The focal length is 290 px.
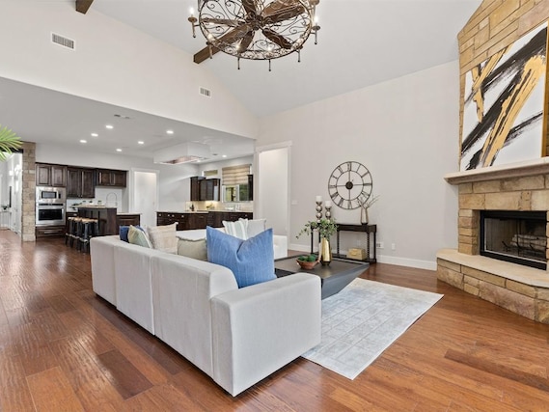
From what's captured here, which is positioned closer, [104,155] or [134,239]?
[134,239]

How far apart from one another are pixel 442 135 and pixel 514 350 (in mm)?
3353

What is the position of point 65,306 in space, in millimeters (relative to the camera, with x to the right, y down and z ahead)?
(-2212, 1060, 3046)

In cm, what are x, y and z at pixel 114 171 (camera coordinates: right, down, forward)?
(-545, -119, 980)

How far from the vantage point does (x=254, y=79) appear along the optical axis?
5955 millimetres

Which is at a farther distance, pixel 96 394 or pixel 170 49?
pixel 170 49

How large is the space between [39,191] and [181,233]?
23.6 feet

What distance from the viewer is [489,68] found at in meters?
3.56

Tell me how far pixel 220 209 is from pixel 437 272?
24.1ft

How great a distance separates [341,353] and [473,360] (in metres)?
0.93

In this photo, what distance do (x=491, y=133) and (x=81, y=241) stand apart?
25.9 ft

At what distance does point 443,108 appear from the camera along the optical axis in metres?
4.52

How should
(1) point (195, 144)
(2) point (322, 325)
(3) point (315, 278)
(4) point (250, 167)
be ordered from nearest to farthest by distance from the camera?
(3) point (315, 278) < (2) point (322, 325) < (1) point (195, 144) < (4) point (250, 167)

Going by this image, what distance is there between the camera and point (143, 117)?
5365mm

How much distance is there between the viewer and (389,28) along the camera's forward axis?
421 cm

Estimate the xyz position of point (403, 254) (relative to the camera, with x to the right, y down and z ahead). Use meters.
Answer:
(2.25, 0.84, 4.98)

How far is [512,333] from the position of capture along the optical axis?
96.1 inches

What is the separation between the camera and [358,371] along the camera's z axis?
6.14 ft

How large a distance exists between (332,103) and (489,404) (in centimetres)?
537

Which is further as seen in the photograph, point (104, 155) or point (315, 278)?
point (104, 155)

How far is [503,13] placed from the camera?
3.43 metres

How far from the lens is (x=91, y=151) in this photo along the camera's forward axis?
9.06 metres

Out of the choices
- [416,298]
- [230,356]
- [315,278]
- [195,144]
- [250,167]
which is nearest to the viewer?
[230,356]
